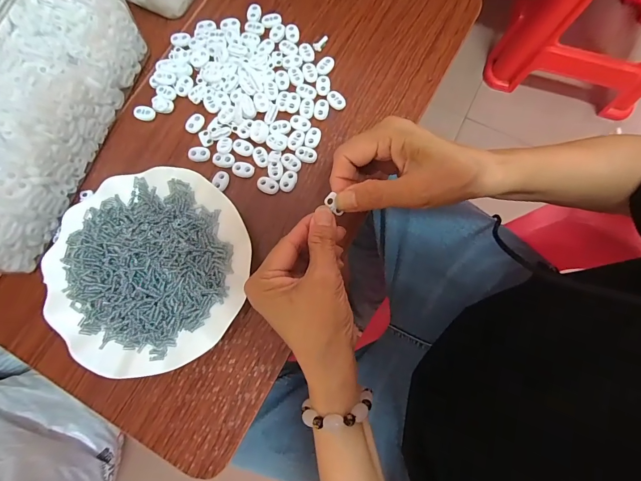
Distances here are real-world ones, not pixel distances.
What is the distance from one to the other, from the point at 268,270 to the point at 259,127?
0.176 m

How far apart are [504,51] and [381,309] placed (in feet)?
2.636

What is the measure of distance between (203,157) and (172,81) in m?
0.096

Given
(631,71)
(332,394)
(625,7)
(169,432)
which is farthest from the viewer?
(625,7)

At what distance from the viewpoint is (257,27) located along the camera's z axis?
385 millimetres

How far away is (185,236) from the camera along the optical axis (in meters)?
0.324

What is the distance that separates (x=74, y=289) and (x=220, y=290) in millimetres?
132

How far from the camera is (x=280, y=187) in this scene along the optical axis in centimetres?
34.7

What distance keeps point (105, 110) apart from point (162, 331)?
0.236 metres

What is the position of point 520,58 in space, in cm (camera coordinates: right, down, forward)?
(51.2, -46.5, 87.3)

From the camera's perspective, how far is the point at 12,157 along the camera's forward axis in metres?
0.311

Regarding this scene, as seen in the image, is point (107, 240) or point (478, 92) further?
point (478, 92)

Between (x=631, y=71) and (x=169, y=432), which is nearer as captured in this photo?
(x=169, y=432)

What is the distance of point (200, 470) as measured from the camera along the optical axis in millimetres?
296

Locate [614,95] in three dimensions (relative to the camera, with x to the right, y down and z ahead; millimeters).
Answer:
(773, -381, 897)

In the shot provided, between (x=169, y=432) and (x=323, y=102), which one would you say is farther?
(x=323, y=102)

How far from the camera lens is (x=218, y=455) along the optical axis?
0.301m

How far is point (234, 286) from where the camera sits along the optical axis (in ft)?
1.023

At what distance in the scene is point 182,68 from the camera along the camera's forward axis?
371 mm

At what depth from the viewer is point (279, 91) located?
1.205ft

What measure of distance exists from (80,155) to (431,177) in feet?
1.100

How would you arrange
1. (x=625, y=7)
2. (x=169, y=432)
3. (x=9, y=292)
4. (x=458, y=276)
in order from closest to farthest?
(x=169, y=432) → (x=9, y=292) → (x=458, y=276) → (x=625, y=7)

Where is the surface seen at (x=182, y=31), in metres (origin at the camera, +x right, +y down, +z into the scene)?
(-0.155, -0.235, 0.385)
